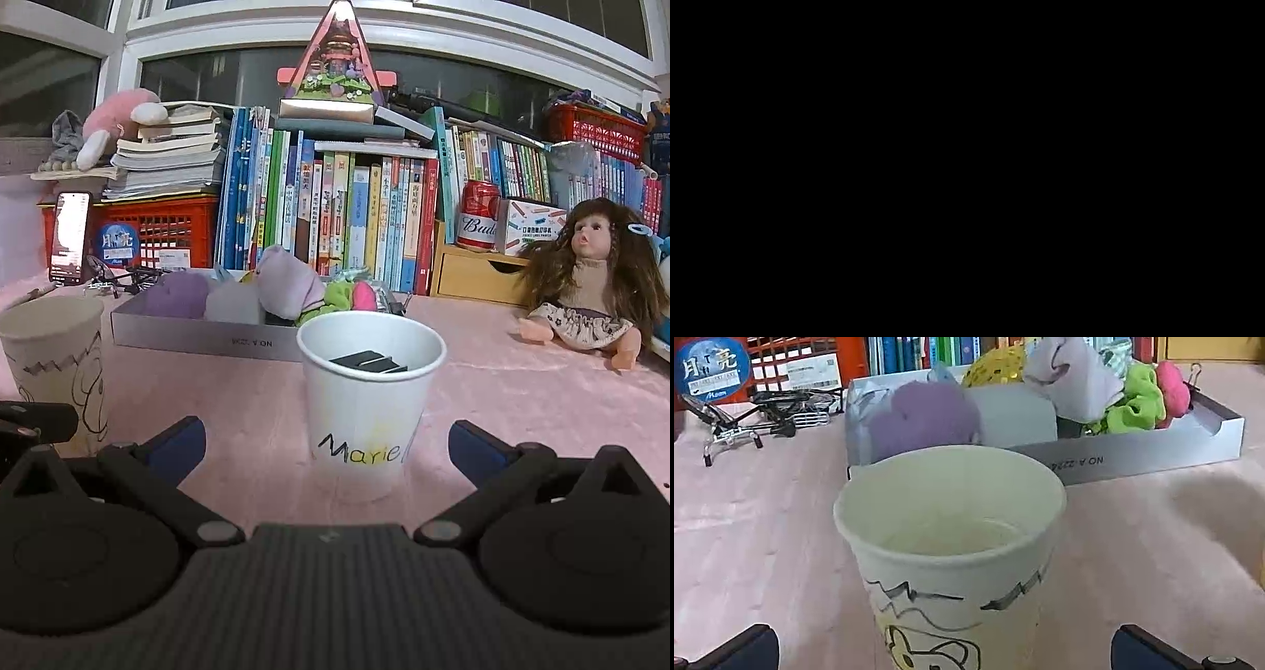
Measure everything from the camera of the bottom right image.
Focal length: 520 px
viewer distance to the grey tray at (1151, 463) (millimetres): 347
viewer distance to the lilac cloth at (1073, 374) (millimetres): 342
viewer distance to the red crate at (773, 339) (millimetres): 538
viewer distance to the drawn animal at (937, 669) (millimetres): 169
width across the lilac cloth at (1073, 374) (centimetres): 7
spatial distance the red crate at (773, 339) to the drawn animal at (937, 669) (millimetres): 483
